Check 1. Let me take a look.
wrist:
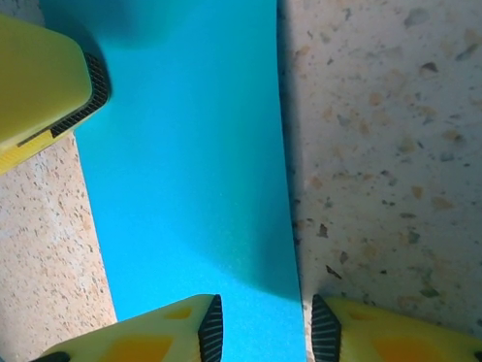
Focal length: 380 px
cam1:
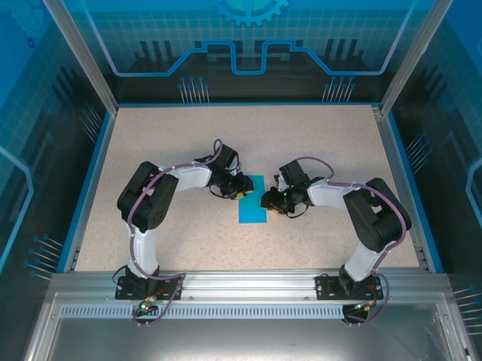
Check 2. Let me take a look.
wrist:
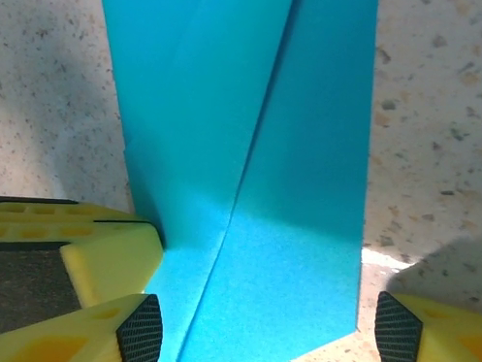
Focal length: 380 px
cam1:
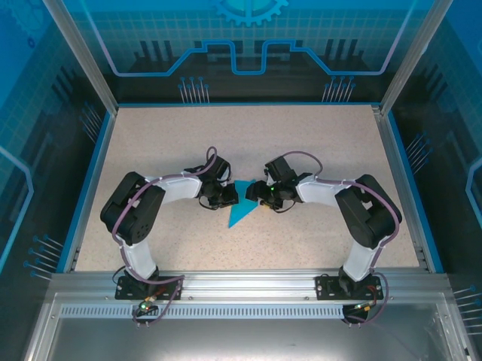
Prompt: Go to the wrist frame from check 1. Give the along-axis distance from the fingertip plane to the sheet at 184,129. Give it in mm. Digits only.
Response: 28

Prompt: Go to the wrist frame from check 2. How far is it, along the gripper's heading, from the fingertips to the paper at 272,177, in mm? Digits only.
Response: 25

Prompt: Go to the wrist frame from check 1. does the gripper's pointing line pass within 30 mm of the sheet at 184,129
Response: No.

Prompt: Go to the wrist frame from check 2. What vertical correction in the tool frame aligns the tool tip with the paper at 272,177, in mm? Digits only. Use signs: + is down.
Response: -25

